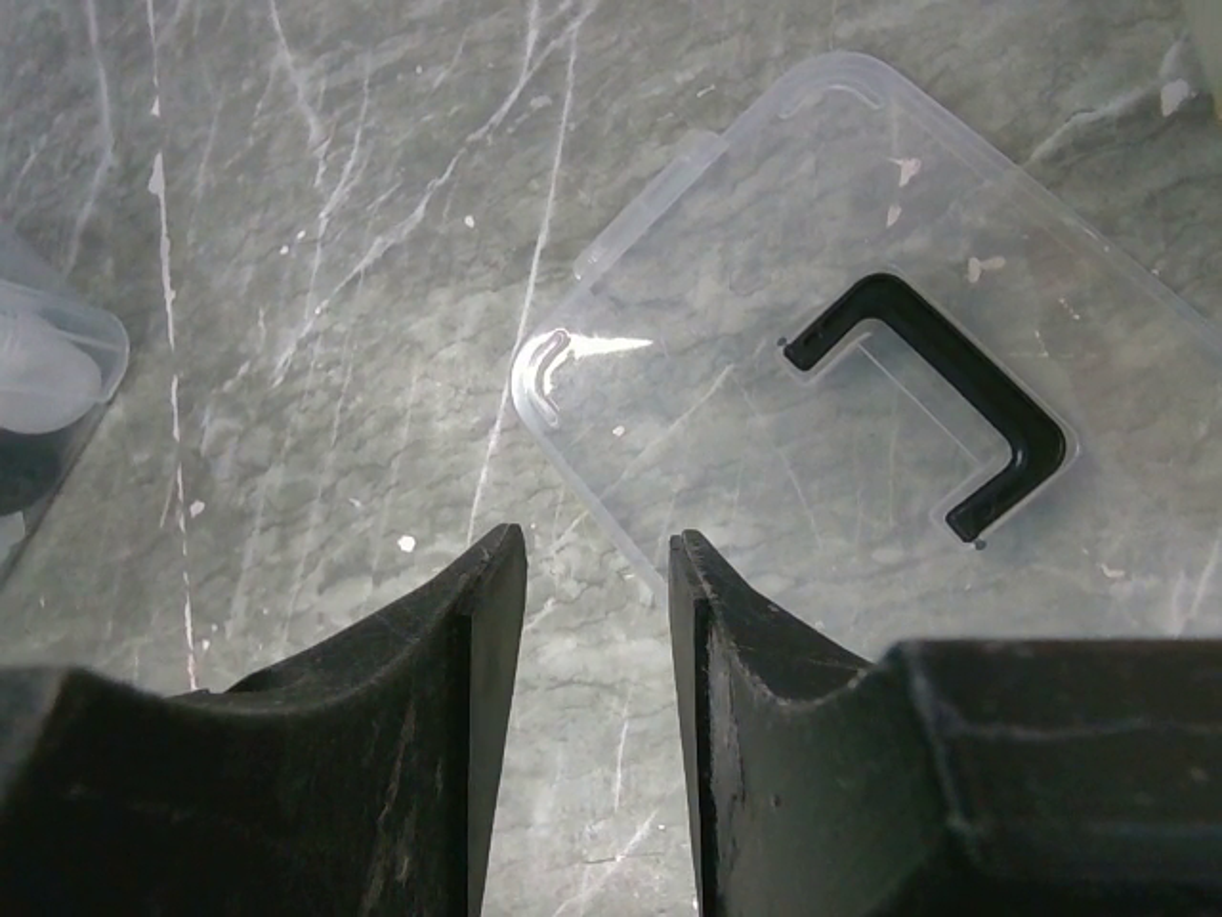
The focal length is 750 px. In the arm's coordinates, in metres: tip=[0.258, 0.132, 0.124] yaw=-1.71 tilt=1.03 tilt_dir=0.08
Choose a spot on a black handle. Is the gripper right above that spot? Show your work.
Black handle: at (881, 297)
Going straight down, the gripper lands at: (732, 536)
Gap right in the image ≈ 0.050 m
Gap up in the image ≈ 0.073 m
Image right, in the arm's axes = (cos(yaw), sin(yaw)) = (cos(-1.71), sin(-1.71)) = (-0.139, -0.990)
Image up, in the arm's axes = (-sin(yaw), cos(yaw)) = (0.990, -0.139)
Move = gap right × image right + gap up × image up = 0.050 × (-0.139, -0.990) + 0.073 × (0.990, -0.139) = (0.065, -0.060) m
Target = tip + move = (0.258, 0.132) + (0.065, -0.060) = (0.323, 0.072) m
Distance to move = √(0.065² + (-0.060)²) = 0.088 m
Lined up (within 0.02 m)? 0.088 ≥ 0.02, so no
